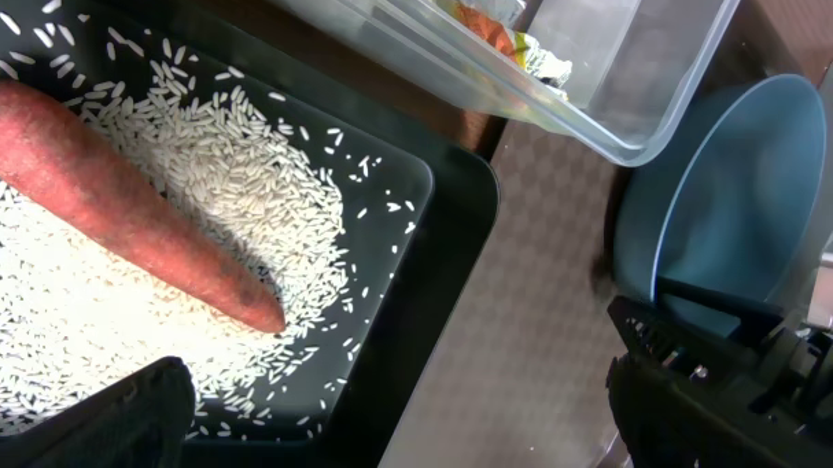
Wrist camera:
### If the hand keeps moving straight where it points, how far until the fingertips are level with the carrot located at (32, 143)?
Approximately 52 mm.

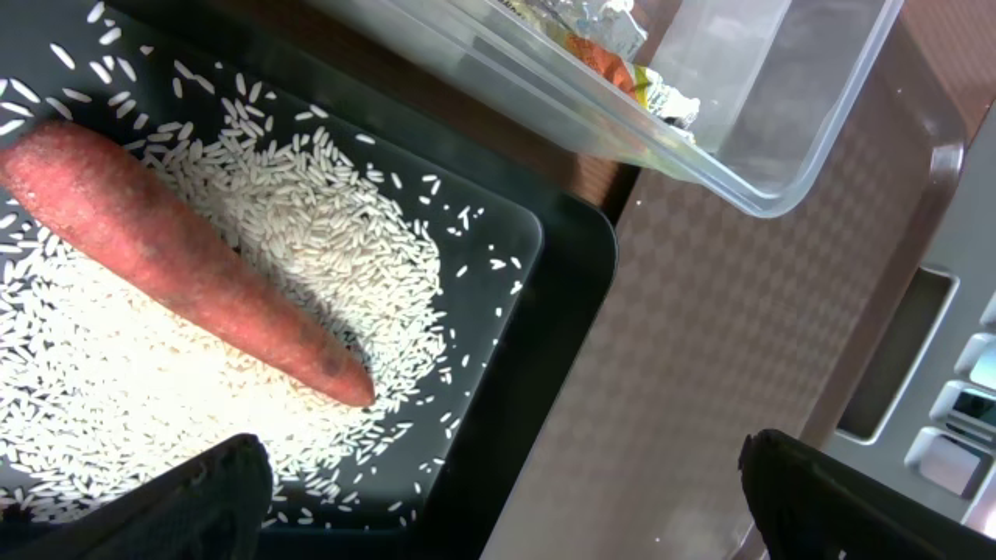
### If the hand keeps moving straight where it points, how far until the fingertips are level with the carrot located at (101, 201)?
Approximately 53 mm.

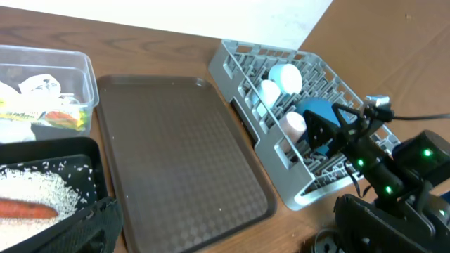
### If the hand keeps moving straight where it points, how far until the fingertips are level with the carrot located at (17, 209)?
Approximately 141 mm.

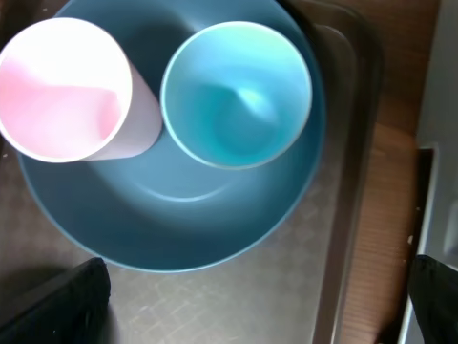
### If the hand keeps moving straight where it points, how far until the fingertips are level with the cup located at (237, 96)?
Approximately 167 mm.

